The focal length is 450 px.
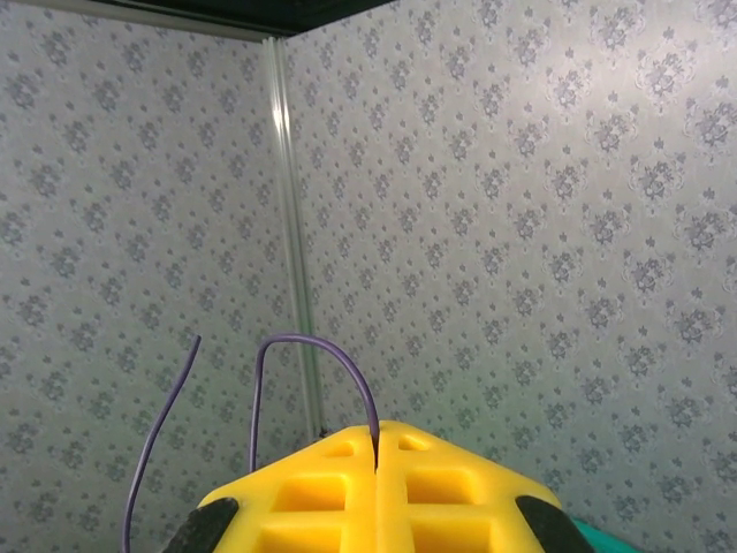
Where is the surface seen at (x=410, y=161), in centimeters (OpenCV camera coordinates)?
(7.4, -21.2, 82.7)

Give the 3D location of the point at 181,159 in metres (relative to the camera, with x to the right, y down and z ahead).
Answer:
(-0.358, -0.223, 0.849)

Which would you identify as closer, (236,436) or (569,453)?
(569,453)

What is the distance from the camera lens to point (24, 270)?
2.238 ft

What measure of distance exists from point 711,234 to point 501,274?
294 mm

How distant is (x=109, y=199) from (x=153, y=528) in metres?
0.64

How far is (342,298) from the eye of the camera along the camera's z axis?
1.03 metres

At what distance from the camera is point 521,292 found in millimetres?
748

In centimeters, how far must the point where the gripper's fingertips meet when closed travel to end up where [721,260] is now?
64.9

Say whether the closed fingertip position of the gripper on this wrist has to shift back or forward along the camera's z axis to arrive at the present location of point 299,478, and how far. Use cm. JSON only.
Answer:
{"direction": "back", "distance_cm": 2.2}

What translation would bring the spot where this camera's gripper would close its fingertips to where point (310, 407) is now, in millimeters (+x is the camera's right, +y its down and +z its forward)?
(-156, 303, 1074)

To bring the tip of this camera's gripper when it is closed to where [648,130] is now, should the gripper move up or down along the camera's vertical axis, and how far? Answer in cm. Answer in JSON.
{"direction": "up", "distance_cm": 22.7}

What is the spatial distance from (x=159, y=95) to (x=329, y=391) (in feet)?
2.49

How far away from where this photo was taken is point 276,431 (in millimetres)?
1105

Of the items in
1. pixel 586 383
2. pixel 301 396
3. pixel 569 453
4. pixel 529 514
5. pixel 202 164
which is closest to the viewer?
pixel 529 514

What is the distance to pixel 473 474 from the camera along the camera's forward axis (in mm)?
70

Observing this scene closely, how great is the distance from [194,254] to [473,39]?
635mm

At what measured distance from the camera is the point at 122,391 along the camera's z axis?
810mm

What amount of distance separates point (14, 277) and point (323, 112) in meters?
0.62

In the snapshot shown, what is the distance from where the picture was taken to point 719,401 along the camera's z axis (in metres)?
0.60

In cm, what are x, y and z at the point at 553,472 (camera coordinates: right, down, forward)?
(32.3, 34.6, 78.7)

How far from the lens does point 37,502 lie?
724 millimetres

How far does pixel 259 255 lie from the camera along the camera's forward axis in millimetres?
1007

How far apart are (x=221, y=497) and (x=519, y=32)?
74.7 cm

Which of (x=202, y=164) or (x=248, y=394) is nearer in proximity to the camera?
(x=202, y=164)

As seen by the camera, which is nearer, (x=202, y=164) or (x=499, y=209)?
(x=499, y=209)

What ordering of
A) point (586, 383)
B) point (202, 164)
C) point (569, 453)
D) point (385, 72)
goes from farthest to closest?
point (202, 164), point (385, 72), point (569, 453), point (586, 383)
